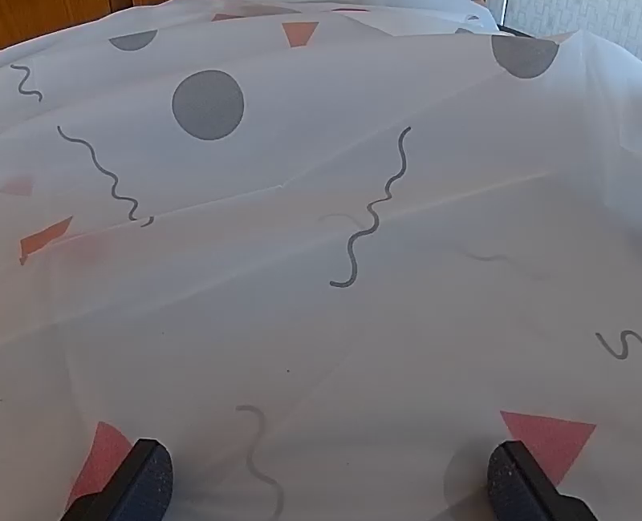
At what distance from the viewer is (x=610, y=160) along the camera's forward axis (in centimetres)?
18.0

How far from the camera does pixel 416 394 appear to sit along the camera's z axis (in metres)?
0.124

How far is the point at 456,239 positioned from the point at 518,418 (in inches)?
2.77

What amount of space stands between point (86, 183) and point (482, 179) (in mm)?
170

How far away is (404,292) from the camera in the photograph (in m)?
0.151

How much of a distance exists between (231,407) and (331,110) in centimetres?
12.3

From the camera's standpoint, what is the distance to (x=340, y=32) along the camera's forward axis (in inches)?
11.49

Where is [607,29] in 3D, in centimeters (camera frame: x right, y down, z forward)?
(26.2, -22.4, 36.8)

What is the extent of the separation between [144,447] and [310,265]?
0.080 m

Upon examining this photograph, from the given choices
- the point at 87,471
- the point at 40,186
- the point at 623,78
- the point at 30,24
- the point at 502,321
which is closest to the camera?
the point at 87,471

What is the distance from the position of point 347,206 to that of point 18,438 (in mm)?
134

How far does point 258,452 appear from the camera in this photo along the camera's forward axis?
0.367ft

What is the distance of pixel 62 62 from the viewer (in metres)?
0.246

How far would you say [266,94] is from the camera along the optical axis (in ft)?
0.624

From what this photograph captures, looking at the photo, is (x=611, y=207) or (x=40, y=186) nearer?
(x=611, y=207)

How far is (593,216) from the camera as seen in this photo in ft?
0.598

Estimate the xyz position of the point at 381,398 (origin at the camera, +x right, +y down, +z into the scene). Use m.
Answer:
(0.016, 0.036, 0.123)

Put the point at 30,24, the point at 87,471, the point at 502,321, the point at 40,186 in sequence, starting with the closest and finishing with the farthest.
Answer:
the point at 87,471 → the point at 502,321 → the point at 40,186 → the point at 30,24

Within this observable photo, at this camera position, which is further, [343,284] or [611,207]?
[611,207]

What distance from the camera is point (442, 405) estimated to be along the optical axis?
4.78 inches

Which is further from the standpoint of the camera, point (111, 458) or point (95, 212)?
point (95, 212)

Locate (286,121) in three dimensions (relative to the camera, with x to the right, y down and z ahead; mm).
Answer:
(-14, -56, 193)

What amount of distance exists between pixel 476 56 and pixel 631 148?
0.077 m
